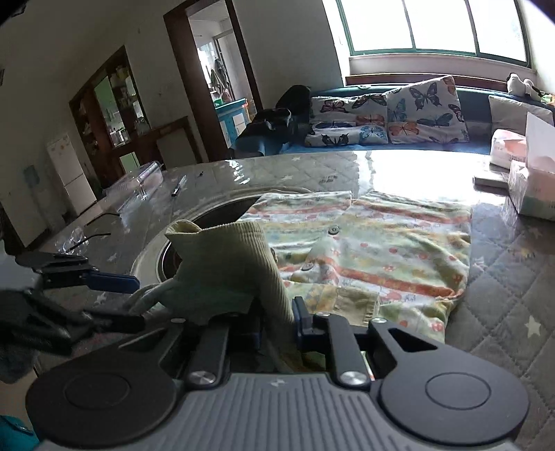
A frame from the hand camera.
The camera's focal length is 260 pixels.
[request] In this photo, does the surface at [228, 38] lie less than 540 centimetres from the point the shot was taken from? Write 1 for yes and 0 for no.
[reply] 1
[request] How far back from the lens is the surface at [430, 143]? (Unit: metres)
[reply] Estimated at 1.386 metres.
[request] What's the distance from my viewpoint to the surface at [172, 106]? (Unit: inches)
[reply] Depth: 98.1 inches.
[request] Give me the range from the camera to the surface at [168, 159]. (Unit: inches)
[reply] Roughly 115.9 inches from the viewpoint.
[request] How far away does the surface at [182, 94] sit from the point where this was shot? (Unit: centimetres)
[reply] 235.6 centimetres or so.
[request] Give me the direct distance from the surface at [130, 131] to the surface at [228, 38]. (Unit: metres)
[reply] Looks like 2.200 metres.
